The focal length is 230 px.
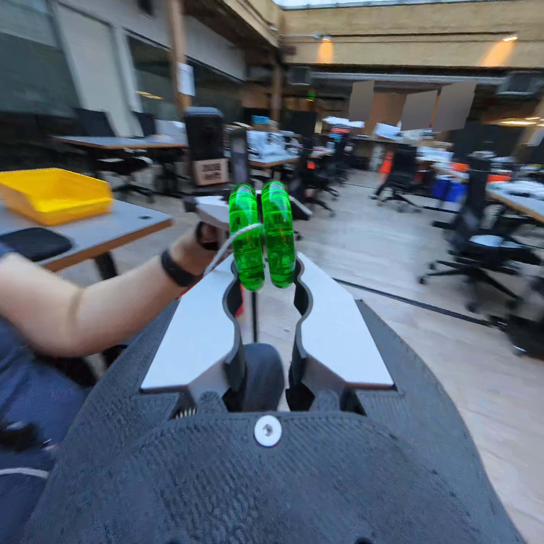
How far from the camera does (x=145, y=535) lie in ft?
0.12

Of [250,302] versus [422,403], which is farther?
[250,302]

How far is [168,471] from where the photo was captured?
0.146 feet

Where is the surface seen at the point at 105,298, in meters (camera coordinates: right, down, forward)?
(-0.241, 0.038, 0.331)

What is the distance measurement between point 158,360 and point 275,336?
1334mm

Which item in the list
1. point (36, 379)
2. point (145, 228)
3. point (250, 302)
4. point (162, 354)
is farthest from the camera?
point (250, 302)

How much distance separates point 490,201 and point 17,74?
6068 millimetres

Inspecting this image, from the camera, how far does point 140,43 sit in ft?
15.35

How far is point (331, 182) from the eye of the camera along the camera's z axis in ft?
11.31

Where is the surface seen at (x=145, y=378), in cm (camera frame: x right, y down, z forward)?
(-3.6, 3.0, 6.5)

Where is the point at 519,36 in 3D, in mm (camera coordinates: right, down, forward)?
(5291, -5043, 4880)

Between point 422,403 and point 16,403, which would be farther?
point 16,403

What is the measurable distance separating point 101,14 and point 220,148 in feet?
20.86

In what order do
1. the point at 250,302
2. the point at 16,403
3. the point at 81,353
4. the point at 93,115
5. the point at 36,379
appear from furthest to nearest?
the point at 93,115 > the point at 250,302 > the point at 81,353 > the point at 36,379 > the point at 16,403

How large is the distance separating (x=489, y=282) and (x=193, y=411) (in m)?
2.49

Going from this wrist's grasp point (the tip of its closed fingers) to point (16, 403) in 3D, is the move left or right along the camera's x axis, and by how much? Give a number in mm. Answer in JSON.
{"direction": "left", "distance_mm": 264}

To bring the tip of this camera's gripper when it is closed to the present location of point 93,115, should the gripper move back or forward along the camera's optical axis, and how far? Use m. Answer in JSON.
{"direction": "forward", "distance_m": 2.682}

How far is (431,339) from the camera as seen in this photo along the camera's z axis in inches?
56.46

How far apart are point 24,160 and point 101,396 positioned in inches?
220.70

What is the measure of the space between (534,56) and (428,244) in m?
6.16

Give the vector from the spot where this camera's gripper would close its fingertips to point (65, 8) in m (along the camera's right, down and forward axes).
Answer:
(-3.224, -4.111, 3.413)

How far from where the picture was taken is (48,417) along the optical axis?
0.832 ft

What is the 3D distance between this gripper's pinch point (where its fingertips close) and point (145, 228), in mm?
733

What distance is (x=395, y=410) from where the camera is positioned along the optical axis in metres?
0.06

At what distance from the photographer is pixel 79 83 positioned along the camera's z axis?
12.979 ft

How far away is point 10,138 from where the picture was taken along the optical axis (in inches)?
134.11

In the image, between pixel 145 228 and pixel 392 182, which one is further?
pixel 392 182
